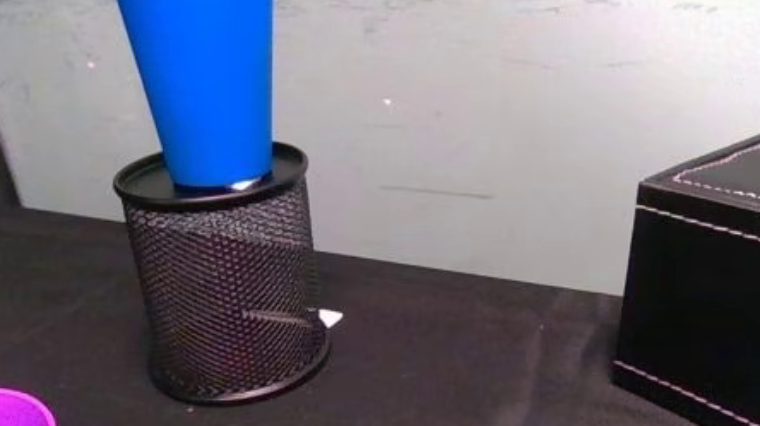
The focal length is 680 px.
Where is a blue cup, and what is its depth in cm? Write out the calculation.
Position in the image: (199, 26)
Edge pixels: (141, 77), (271, 77)
Apparent span = 271 − 141 = 130 px
Real span ≈ 5.1 cm
Depth = focal length × real span / apparent span = 680 × 5.1 / 130 = 26.7 cm
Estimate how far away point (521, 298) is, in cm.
38.0
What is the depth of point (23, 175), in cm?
100.7
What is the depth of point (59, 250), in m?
0.482
